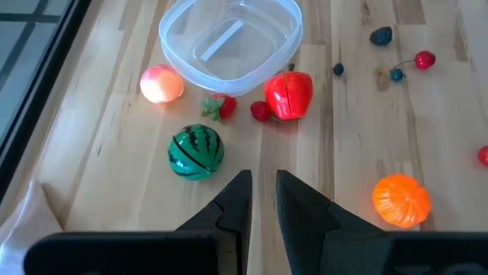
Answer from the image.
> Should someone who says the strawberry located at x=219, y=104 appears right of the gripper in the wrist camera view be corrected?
yes
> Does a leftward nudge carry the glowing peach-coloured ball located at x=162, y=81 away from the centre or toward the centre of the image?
away from the centre
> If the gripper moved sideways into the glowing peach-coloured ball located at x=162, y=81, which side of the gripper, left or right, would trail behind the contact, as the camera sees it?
right
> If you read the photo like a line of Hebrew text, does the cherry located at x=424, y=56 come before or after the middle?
before
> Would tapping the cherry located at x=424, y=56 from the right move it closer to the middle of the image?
yes
